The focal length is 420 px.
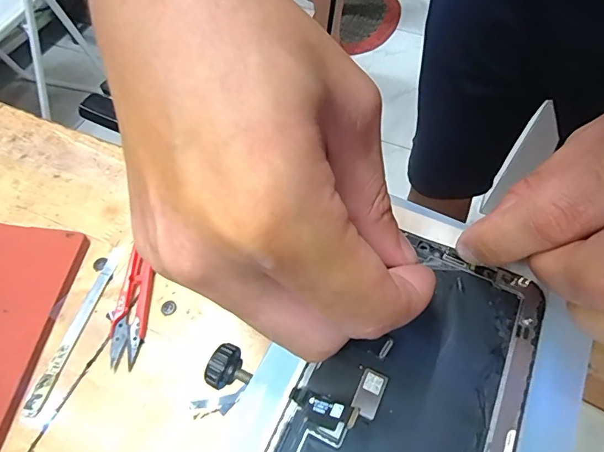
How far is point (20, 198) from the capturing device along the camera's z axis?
14.53 inches

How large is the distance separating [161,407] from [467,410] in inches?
8.20

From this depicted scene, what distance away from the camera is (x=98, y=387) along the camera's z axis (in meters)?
0.284

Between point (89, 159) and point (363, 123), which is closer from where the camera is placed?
point (363, 123)

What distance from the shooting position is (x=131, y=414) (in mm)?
275

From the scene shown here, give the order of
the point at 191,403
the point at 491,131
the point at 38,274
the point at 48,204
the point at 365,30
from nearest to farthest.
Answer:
the point at 191,403 → the point at 38,274 → the point at 48,204 → the point at 491,131 → the point at 365,30

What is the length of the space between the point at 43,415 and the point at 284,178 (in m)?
0.279

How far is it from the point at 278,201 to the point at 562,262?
9.4 cm

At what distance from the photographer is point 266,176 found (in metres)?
0.093

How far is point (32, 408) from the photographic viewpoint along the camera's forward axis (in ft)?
0.902

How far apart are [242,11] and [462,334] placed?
134 millimetres

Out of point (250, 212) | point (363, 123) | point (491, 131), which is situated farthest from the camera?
point (491, 131)

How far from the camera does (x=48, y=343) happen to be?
0.973 feet

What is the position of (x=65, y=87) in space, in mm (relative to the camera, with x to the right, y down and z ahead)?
(-798, -466, 1411)

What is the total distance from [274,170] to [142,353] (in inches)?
9.90

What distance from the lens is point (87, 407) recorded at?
0.277 metres

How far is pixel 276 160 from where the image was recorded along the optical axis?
0.094 m

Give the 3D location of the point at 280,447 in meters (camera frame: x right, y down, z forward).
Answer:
(-0.007, 0.075, 0.140)

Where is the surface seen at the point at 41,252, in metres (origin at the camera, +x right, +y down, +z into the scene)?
(-0.209, 0.021, 0.335)

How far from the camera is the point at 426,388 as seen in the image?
149 mm

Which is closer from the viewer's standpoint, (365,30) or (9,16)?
(9,16)

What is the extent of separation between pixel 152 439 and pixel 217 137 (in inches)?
9.56

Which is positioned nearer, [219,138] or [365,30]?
[219,138]
